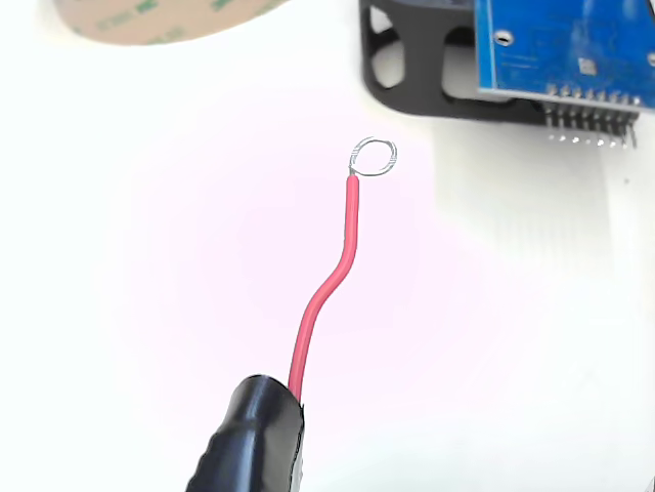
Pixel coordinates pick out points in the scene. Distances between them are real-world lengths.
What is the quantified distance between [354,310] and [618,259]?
127mm

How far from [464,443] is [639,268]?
121 millimetres

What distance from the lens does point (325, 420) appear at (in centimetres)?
28.1

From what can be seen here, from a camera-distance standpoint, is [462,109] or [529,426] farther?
[462,109]

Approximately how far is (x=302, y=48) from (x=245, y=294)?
6.29 inches

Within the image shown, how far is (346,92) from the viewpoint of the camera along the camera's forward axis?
14.69 inches

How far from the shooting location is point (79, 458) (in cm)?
27.4

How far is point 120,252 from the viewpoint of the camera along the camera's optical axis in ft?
1.076

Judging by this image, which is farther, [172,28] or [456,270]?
[172,28]

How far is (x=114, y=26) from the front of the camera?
0.400 metres

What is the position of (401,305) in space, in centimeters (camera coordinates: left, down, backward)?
(-2.4, 2.5, -30.6)

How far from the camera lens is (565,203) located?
0.329m

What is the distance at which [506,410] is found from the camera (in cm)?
27.8

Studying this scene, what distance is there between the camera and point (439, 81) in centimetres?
33.9

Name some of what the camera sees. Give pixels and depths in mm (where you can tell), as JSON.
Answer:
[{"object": "black sleeve", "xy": [250, 439]}, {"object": "circuit board", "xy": [572, 46], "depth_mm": 276}, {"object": "ring terminal", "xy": [373, 157]}, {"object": "black plastic holder", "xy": [410, 62], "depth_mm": 331}, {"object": "wire", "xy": [329, 285]}]

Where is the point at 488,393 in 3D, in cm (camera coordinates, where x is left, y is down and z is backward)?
(-5.9, 6.0, -28.3)

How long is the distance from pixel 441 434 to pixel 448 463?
0.013 metres
